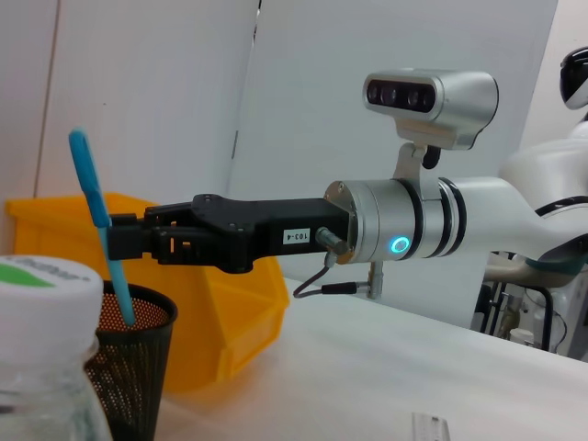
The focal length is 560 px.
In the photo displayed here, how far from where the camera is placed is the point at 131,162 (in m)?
0.629

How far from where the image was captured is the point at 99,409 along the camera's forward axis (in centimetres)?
15.8

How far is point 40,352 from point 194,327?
298 millimetres

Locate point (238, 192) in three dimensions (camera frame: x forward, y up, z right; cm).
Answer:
(88.6, 4.8, -7.9)

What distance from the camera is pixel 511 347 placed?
0.736m

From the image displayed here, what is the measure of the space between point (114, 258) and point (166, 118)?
0.365m

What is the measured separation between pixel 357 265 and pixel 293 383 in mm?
351

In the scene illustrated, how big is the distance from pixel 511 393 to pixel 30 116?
53.3cm

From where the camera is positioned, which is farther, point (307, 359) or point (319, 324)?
point (319, 324)

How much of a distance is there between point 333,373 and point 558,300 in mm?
1566

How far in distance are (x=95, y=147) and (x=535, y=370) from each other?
1.827ft

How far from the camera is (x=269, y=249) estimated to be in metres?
0.367

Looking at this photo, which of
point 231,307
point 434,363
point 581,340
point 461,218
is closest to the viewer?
point 461,218

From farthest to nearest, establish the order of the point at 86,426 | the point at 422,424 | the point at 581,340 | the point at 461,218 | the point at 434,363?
the point at 581,340 > the point at 434,363 > the point at 422,424 > the point at 461,218 > the point at 86,426

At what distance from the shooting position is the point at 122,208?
1.915 feet

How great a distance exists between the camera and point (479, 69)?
75.9 cm

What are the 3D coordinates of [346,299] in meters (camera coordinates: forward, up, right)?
(0.810, -0.111, 0.085)

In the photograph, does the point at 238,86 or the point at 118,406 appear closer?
the point at 118,406

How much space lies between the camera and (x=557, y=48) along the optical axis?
89.47 inches

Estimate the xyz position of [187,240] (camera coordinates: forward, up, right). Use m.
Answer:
(0.352, -0.011, -0.063)

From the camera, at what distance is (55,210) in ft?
1.686

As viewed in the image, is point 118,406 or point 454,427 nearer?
point 118,406

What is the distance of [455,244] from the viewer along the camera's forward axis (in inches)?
16.18
